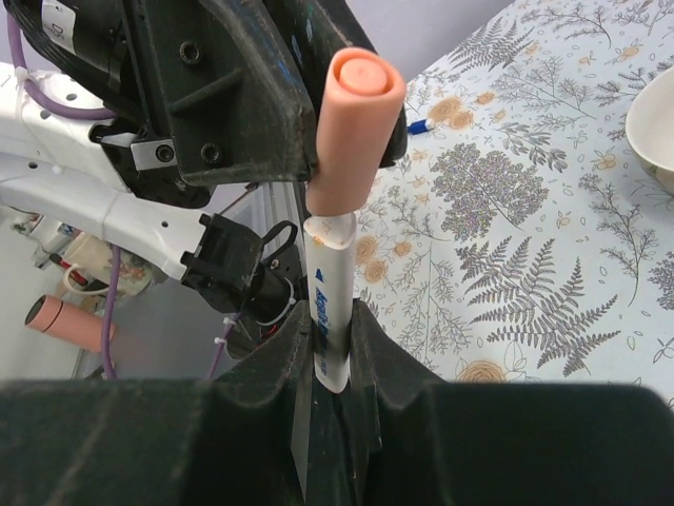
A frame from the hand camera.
Quick one: in the image, is the orange-pink cap at pixel (363,95) right of the white bowl at pixel (649,123) or left of it? Answer: left
Thinking about the orange-pink cap at pixel (363,95), would the white bowl at pixel (649,123) need to go farther away from the camera or closer to the camera to end up in the same spot? Answer: closer
